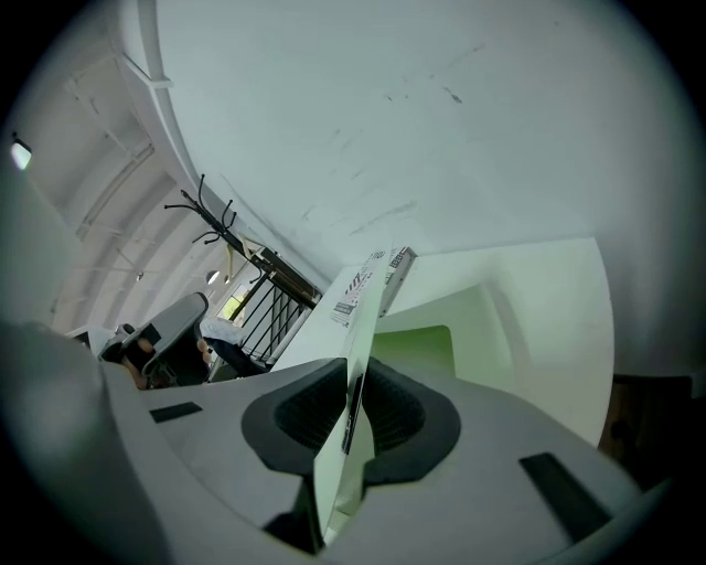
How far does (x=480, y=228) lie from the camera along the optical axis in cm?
27.2

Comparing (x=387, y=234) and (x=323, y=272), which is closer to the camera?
(x=387, y=234)

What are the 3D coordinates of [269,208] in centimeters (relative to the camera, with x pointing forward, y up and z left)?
(76.6, 35.6, 42.7)

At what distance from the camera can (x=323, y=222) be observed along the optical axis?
594 millimetres

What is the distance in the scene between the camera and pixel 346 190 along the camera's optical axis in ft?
1.319

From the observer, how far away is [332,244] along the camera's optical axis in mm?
697

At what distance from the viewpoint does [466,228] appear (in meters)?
0.294

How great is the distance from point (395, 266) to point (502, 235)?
0.809ft

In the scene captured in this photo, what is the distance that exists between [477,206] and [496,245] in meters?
0.092

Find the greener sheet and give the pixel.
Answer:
(425, 344)

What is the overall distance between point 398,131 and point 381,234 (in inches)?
10.81

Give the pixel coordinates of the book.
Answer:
(372, 284)

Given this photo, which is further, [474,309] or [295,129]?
[295,129]

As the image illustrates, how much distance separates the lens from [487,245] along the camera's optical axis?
0.287 meters

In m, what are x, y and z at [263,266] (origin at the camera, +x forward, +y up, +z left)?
(0.938, 0.068, 0.546)

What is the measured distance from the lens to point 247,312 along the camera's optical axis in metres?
2.720

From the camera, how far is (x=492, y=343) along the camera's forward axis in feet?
0.454

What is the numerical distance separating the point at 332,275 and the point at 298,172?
674 mm
